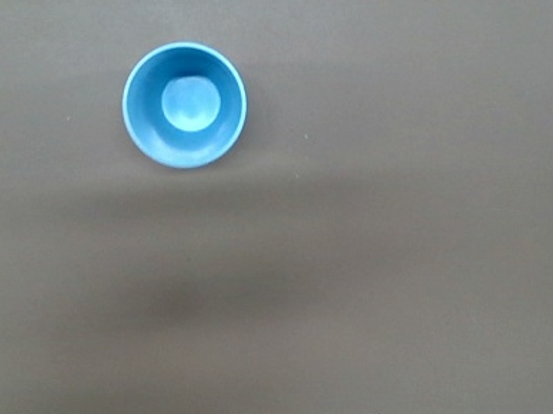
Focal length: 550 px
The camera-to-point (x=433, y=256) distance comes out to 50.7 cm.
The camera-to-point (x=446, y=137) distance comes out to 48.4 cm.
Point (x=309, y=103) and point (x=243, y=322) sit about 20.3 cm from each other.
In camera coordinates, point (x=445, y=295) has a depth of 51.6 cm.
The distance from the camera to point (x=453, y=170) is 49.1 cm.
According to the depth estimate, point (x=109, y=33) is 43.1 cm from the camera.
